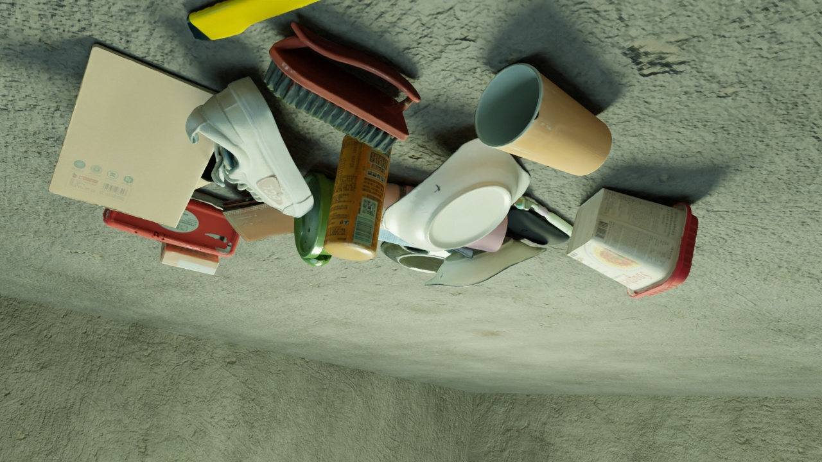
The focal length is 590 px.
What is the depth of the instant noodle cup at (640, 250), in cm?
75.2
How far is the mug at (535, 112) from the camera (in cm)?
55.5
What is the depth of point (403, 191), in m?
0.763
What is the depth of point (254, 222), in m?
0.892
